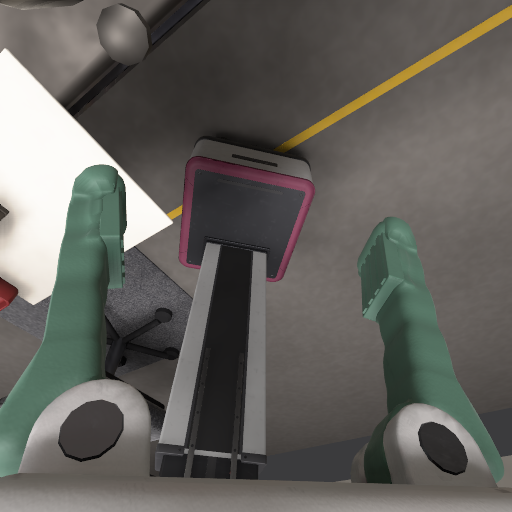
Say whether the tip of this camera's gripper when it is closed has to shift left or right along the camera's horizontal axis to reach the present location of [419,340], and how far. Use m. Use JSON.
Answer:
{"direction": "right", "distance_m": 0.046}

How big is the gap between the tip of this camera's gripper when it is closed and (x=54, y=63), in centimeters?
28.8

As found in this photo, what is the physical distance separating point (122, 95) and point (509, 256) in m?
1.641

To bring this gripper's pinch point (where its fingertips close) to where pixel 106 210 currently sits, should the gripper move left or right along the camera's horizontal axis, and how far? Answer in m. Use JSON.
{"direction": "left", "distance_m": 0.046}

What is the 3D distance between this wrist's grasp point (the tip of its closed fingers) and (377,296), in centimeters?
5.8

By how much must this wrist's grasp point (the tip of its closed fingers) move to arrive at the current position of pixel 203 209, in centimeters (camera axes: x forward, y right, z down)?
(84.4, -16.1, -12.9)

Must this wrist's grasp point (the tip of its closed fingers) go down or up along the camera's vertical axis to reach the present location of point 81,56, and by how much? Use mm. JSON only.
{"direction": "up", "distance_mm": 164}

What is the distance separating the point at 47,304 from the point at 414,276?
1.928 m

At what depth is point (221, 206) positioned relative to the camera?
0.971m

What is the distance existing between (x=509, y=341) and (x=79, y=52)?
224.4cm

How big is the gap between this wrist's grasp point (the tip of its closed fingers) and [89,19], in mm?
266

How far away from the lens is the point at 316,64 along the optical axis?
0.932 m

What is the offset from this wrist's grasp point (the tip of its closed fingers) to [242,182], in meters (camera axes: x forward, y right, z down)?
(0.782, -0.038, -0.198)

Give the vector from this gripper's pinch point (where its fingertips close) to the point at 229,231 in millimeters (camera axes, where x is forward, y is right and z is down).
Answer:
(895, -85, -65)

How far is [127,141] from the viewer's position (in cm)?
109.4

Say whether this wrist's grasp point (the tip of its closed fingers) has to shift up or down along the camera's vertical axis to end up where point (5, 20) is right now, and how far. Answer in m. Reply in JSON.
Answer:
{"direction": "up", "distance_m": 0.185}

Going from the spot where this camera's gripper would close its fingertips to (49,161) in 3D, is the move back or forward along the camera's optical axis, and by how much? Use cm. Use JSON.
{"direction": "forward", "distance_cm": 21.3}

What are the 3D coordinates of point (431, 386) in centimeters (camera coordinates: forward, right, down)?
(7.6, 4.2, 3.1)

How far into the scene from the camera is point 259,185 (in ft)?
3.024

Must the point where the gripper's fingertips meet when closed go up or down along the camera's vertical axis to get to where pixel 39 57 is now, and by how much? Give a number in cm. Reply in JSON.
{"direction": "up", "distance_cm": 16.4}
